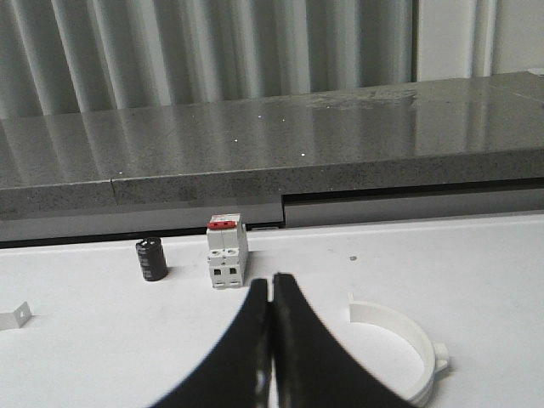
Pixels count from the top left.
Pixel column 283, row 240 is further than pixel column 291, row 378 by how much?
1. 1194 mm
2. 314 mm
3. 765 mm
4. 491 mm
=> 4
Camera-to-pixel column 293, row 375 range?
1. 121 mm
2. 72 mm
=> 2
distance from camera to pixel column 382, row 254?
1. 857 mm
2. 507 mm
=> 2
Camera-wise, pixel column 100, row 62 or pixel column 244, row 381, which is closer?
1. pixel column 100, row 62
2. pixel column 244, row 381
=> 2
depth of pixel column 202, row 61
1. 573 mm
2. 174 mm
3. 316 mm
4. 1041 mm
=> 4
